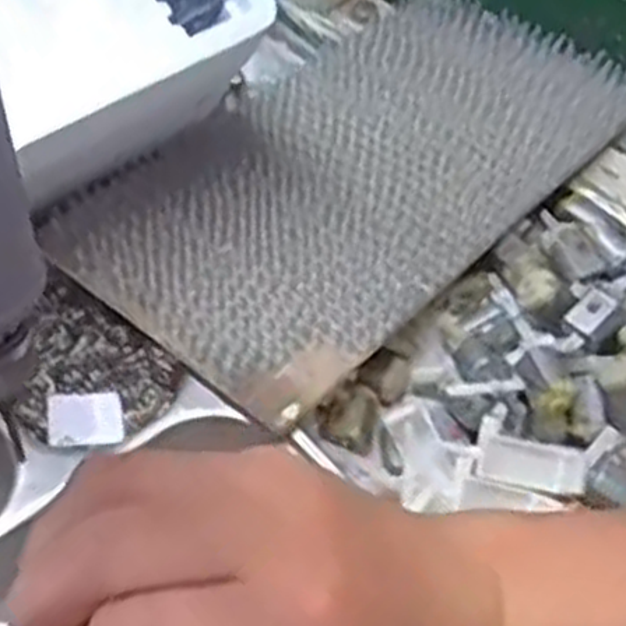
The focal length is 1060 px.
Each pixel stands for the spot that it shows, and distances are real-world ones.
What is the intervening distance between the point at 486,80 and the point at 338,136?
9.7 cm

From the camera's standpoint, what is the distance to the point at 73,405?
422mm

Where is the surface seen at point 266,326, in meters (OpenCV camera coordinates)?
(-0.019, 0.005, 0.434)

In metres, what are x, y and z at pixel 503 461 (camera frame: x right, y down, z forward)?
(0.075, 0.058, 0.416)

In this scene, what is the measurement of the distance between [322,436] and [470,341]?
7.3 cm

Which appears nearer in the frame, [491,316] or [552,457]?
[552,457]

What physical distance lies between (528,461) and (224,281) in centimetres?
14.5

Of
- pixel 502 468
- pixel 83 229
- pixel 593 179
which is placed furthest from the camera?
pixel 593 179

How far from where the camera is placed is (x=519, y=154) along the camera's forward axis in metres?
0.52

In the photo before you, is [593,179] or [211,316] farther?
[593,179]

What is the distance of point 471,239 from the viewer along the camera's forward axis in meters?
0.48

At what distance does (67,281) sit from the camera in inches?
17.67

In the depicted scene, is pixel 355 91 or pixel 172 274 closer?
pixel 172 274

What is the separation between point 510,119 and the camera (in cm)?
53.7

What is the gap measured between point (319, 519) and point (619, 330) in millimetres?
233

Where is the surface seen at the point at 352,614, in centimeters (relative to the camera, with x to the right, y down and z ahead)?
(0.9, 6.8, 24.1)

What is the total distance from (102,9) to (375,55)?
7.85 inches

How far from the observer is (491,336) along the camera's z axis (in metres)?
0.45

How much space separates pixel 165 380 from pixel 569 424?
168mm

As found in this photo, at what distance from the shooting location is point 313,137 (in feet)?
1.70

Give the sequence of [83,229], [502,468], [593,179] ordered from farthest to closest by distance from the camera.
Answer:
1. [593,179]
2. [83,229]
3. [502,468]

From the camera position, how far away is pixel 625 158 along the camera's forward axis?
54.5 cm

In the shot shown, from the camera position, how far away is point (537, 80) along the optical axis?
0.56 meters
